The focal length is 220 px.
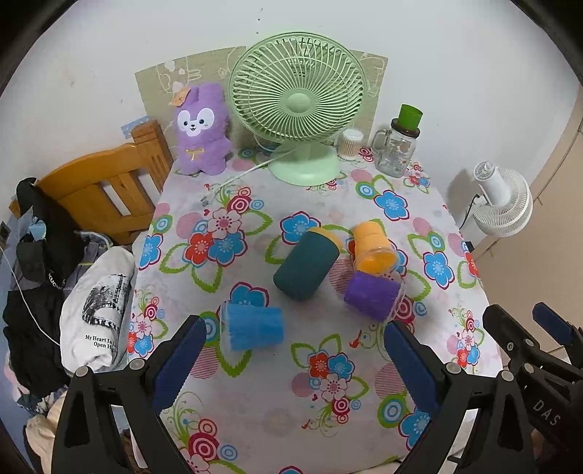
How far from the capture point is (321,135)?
13.85 inches

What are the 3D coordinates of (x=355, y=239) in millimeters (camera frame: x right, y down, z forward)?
(108, -26, 379)

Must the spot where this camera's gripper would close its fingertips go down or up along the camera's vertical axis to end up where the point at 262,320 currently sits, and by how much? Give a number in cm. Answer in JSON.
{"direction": "down", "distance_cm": 5.1}

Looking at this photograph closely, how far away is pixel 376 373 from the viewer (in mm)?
290

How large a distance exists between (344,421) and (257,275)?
0.27 meters

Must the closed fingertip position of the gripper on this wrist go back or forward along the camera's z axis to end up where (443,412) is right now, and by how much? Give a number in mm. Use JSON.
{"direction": "back", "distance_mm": 86}

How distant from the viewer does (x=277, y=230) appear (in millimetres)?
418

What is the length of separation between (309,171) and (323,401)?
1.478 ft

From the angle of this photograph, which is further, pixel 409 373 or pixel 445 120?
pixel 445 120

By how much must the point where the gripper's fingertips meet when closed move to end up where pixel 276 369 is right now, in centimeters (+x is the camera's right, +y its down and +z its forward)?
(-2.4, 13.3, 16.4)

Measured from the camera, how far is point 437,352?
301 millimetres

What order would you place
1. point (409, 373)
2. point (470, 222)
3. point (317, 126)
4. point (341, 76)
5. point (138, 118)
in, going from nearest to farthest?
1. point (409, 373)
2. point (341, 76)
3. point (317, 126)
4. point (138, 118)
5. point (470, 222)

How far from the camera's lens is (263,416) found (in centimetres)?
25.6

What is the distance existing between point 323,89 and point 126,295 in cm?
64.2

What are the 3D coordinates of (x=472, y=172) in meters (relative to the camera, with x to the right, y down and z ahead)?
(0.752, -0.341, 0.670)

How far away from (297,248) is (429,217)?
1.107 feet

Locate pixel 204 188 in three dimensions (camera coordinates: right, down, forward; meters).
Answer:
(-0.204, -0.152, 0.474)

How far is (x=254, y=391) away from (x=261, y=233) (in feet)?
0.90

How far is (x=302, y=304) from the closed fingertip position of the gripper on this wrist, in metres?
0.22

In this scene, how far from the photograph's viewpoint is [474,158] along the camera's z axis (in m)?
0.60

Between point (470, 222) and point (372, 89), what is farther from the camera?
point (470, 222)

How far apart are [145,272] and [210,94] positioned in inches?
15.71

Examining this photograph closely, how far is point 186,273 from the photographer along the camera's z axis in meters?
0.37

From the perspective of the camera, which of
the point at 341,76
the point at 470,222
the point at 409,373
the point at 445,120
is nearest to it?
the point at 409,373

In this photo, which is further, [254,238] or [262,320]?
[254,238]

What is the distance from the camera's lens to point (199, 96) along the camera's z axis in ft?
1.24

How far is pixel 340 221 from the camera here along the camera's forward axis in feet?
1.42
